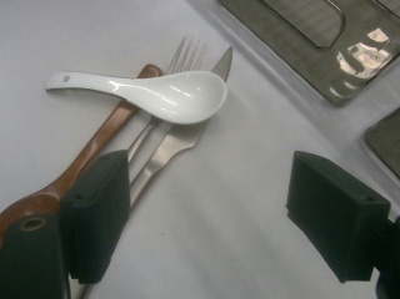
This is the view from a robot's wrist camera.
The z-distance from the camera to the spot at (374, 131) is 19 cm.
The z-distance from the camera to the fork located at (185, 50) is 22 cm.
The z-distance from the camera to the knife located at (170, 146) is 19 cm.
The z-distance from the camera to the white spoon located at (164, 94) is 19 cm.
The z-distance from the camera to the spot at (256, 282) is 16 cm.
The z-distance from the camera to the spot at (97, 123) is 19 cm.
